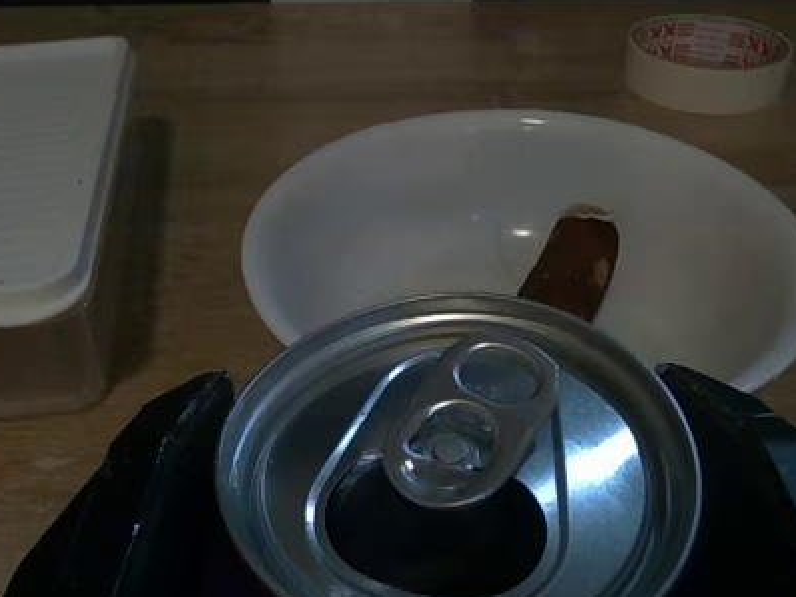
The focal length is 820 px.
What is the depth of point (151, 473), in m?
0.075
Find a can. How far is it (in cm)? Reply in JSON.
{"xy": [458, 477], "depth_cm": 7.9}
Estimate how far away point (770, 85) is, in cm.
43.9
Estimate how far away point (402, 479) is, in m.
0.079
